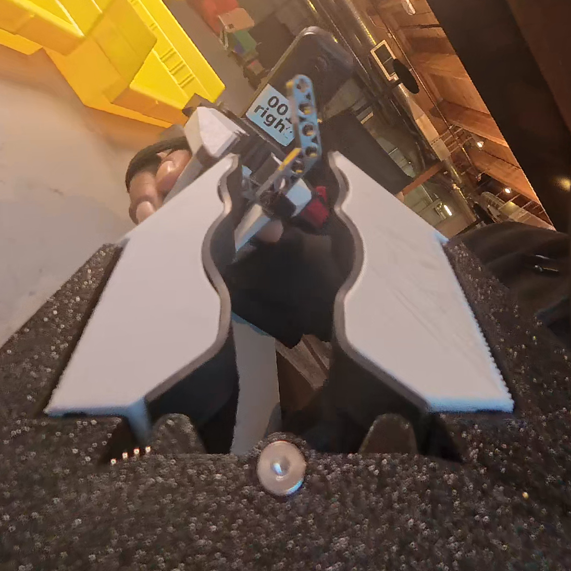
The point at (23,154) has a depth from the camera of 28 cm.
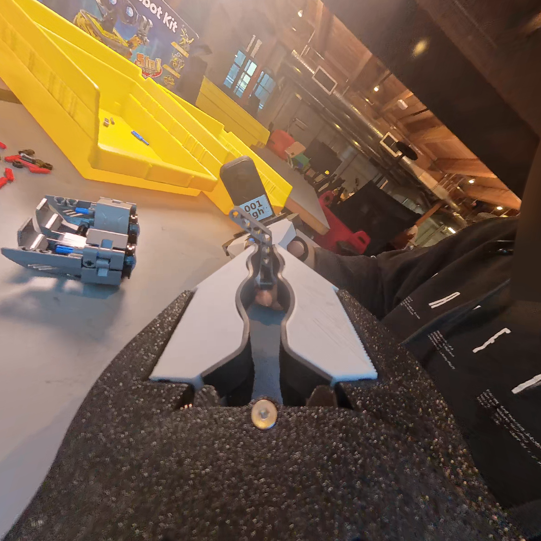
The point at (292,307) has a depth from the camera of 9 cm.
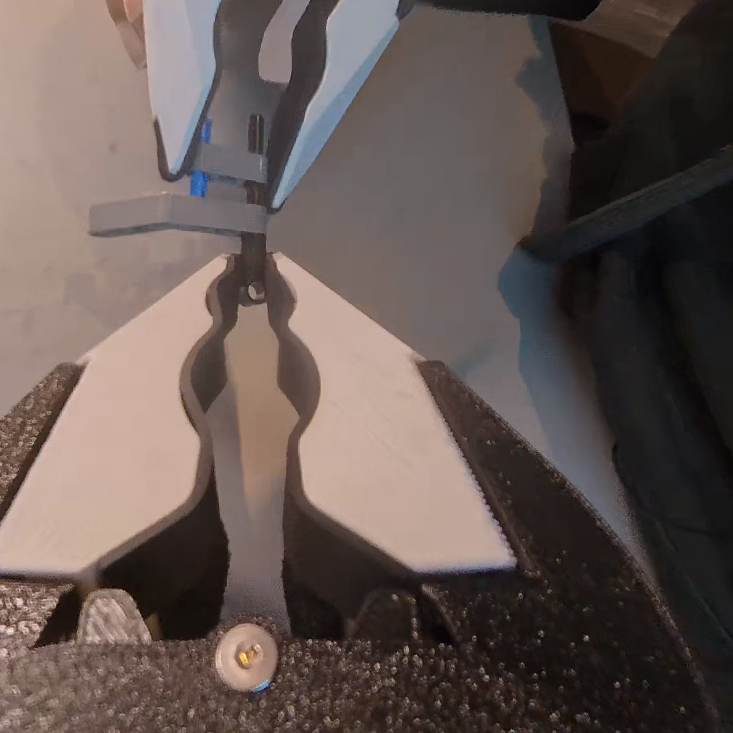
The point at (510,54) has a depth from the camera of 30 cm.
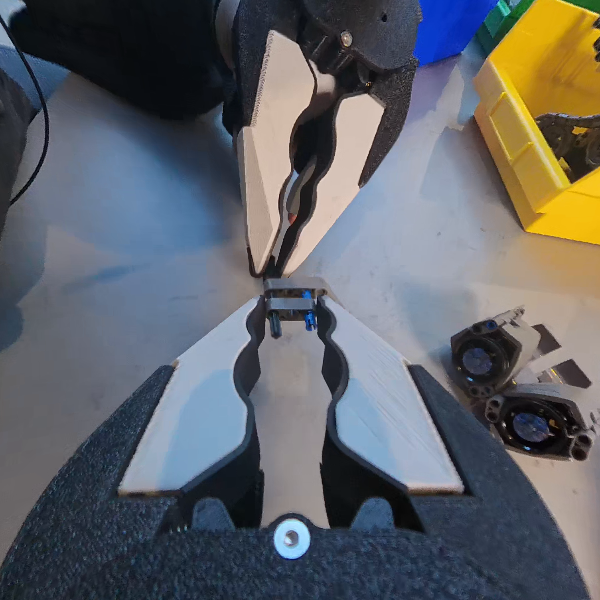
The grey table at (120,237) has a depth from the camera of 20 cm.
